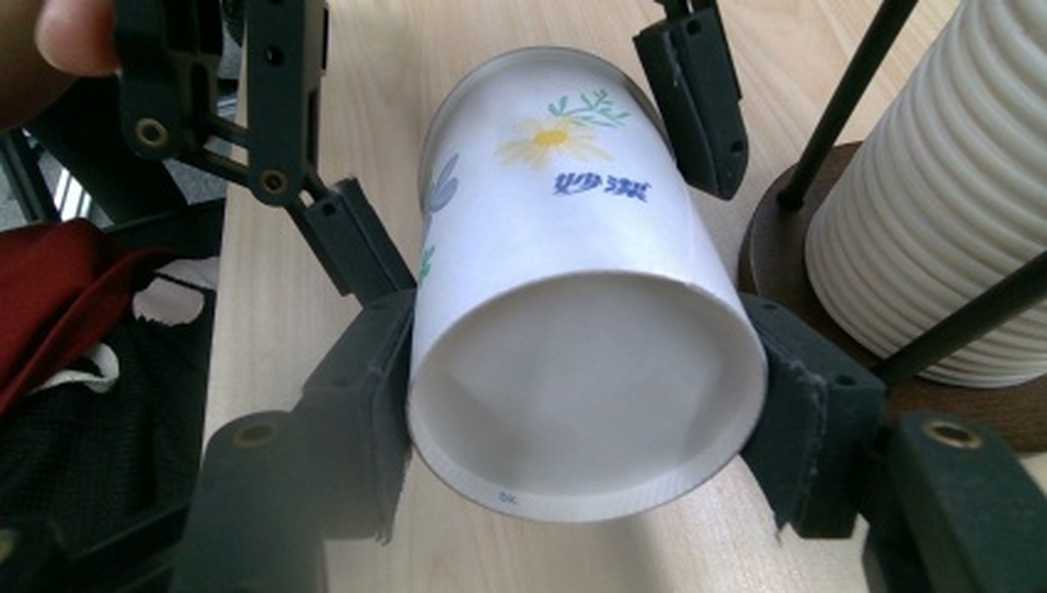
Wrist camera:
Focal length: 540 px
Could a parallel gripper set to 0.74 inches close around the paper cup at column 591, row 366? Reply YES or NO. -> NO
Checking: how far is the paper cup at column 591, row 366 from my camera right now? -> 3 inches
